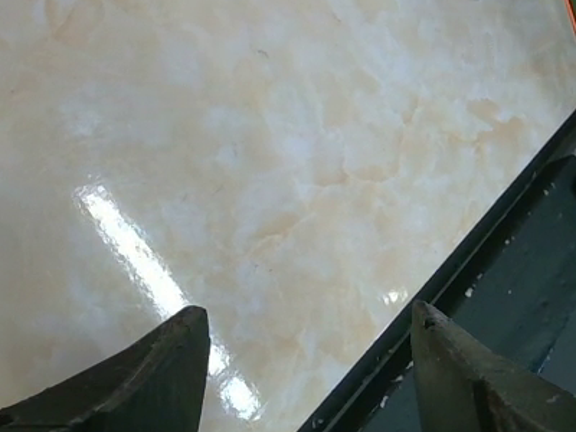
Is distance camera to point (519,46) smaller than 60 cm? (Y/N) Y.
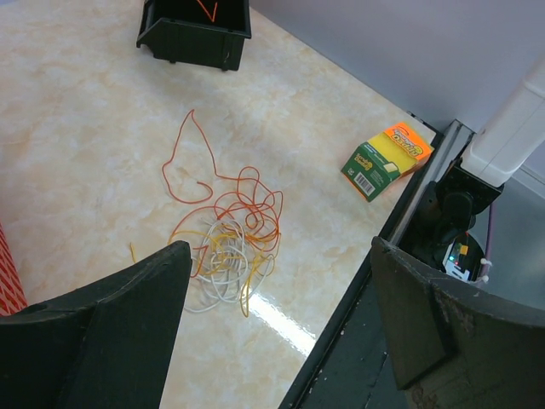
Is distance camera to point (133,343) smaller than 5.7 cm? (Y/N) N.
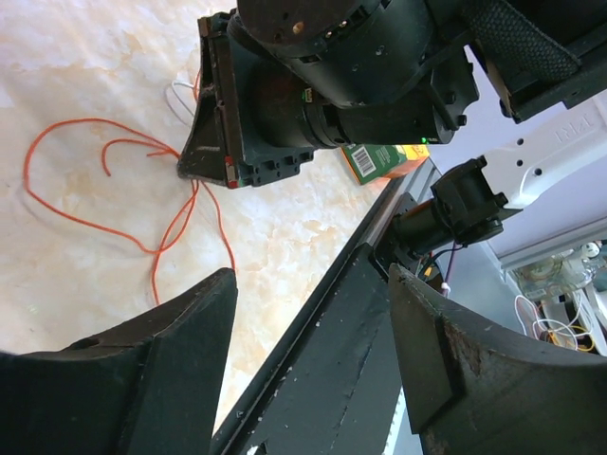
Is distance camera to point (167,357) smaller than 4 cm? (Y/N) N.
